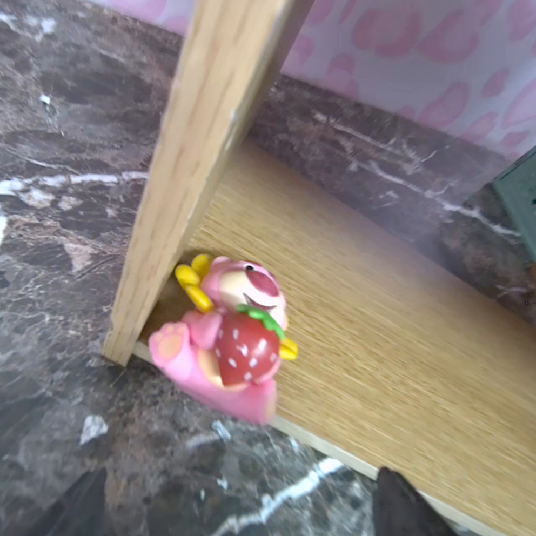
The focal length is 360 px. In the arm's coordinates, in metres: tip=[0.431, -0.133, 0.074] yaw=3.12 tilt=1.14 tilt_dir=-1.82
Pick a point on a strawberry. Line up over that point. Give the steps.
Strawberry: pixel (223, 337)
Spot straight below the gripper: (175, 512)
Error right in the picture: about -0.008 m (as if seen from straight overhead; perspective puts the point's pixel right of the landing spot)
Error up in the picture: about 0.038 m
Picture right, in the arm's axes = (cos(yaw), sin(yaw)) = (cos(3.12), sin(3.12)) = (-1.000, 0.022)
Picture up, in the arm's axes = (-sin(yaw), cos(yaw)) = (-0.022, -1.000)
Move = error right * picture right + error up * picture up = -0.008 * (-1.000, 0.022) + 0.038 * (-0.022, -1.000) = (0.007, -0.038) m
Goal = tip + move = (0.431, -0.133) + (0.007, -0.038) = (0.438, -0.171) m
Distance to move = sqrt(0.007^2 + (-0.038)^2) = 0.039 m
Lined up to begin with (within 0.02 m)? 0.039 >= 0.02, so no
